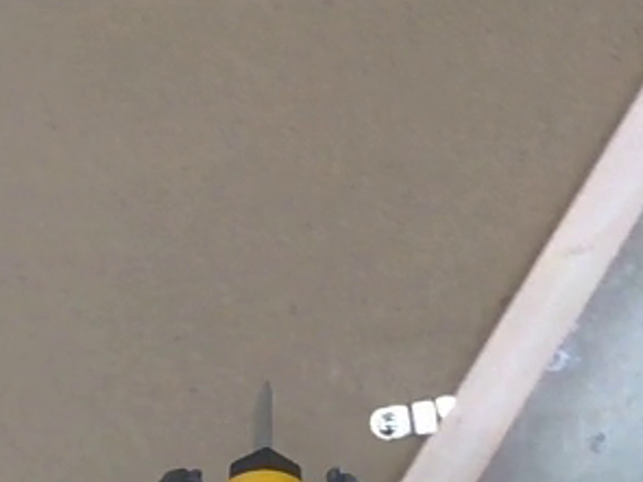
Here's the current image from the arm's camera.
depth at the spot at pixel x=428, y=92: 0.257 meters.
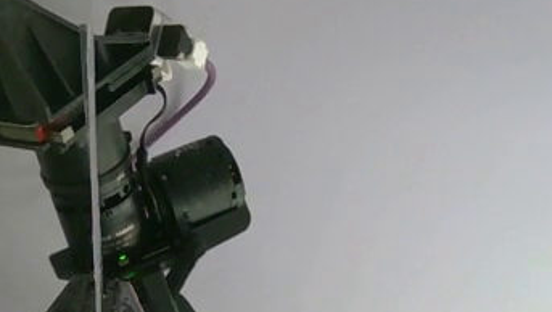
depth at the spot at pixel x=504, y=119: 0.626 meters.
